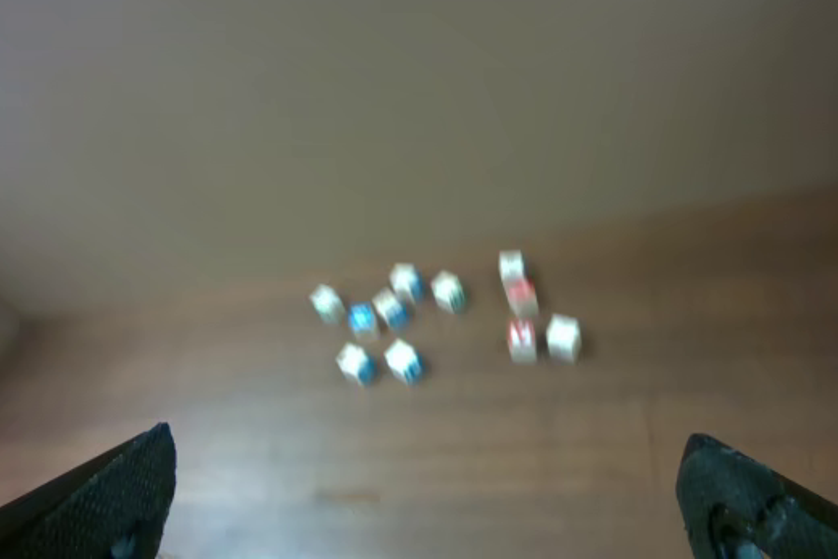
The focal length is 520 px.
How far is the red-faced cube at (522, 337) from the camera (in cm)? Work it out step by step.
Physical span ≈ 5.1 cm
Opposite edges: (522, 319), (522, 361)
Apparent span = 361 - 319 = 42 px
Depth = focal length × physical span / apparent span = 520 × 5.1 / 42 = 63.1 cm
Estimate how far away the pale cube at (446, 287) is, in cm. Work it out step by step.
Physical span ≈ 5.8 cm
Opposite edges: (439, 273), (457, 311)
Apparent span = √((457 - 439)² + (311 - 273)²) = 42 px
Depth = focal length × physical span / apparent span = 520 × 5.8 / 42 = 71.8 cm
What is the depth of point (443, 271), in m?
0.782
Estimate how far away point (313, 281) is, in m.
0.853
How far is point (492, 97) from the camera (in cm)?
62.8
